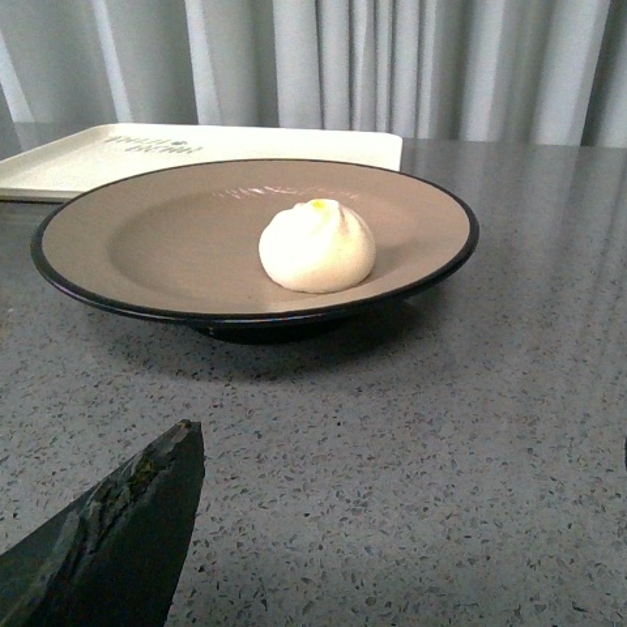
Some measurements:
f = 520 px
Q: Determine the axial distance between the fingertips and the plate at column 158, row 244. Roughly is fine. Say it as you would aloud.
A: two hundred one millimetres
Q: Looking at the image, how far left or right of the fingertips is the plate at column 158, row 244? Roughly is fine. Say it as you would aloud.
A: one hundred twenty-four millimetres to the left
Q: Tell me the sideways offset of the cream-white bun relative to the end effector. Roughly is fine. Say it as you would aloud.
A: thirty millimetres to the left
